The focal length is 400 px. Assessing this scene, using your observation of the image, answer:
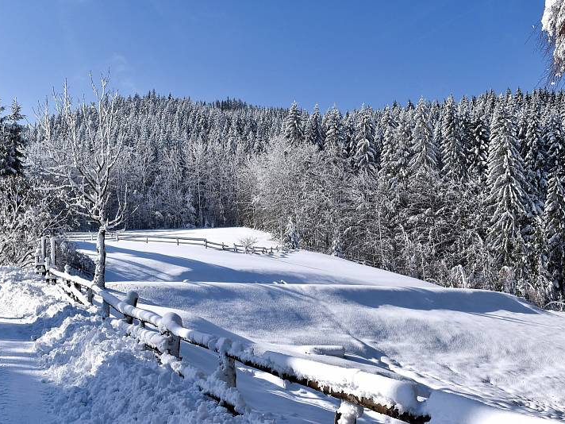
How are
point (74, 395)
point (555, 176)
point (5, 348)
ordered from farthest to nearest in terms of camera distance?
point (555, 176) → point (5, 348) → point (74, 395)

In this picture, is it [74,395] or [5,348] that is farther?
[5,348]

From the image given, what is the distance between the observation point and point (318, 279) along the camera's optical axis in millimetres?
25110

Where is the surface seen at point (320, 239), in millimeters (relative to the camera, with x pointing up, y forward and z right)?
(-3185, 46718, 4509)

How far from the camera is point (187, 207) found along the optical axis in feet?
233

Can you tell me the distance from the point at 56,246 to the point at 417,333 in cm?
1672

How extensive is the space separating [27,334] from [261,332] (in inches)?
288

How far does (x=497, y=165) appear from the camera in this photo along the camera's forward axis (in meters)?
35.2

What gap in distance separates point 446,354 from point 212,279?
14001 mm

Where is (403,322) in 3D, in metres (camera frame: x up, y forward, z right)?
(-4.54, 16.34, 4.98)

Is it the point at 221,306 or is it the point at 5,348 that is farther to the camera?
the point at 221,306

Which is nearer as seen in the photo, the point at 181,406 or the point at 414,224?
the point at 181,406

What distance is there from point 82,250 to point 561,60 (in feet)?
91.2

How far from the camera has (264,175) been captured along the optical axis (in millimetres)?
51951

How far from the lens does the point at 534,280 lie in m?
33.1

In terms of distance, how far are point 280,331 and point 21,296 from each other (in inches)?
318

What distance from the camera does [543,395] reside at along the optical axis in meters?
12.2

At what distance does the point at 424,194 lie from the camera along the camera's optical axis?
41.9 m

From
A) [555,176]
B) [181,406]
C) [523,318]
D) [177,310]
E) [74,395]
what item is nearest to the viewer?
[181,406]

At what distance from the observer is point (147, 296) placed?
1471cm

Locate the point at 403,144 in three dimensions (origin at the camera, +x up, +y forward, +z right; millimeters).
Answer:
(7539, 44160, 13450)

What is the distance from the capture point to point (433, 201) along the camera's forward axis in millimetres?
41146

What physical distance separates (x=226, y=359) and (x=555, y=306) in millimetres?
37447
